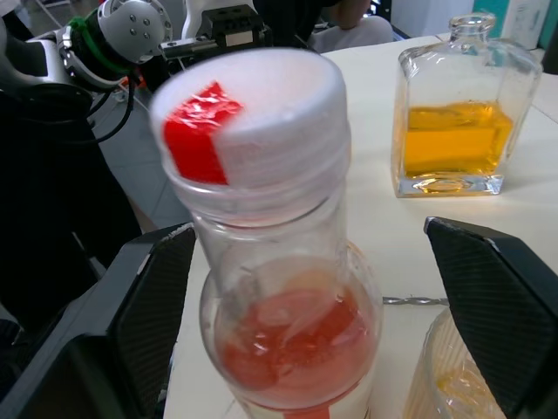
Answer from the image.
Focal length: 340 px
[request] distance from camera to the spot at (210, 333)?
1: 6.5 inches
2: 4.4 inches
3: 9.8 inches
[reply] 2
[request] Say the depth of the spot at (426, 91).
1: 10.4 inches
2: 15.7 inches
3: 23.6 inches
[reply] 1
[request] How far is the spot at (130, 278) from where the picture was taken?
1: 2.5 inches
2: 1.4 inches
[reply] 1
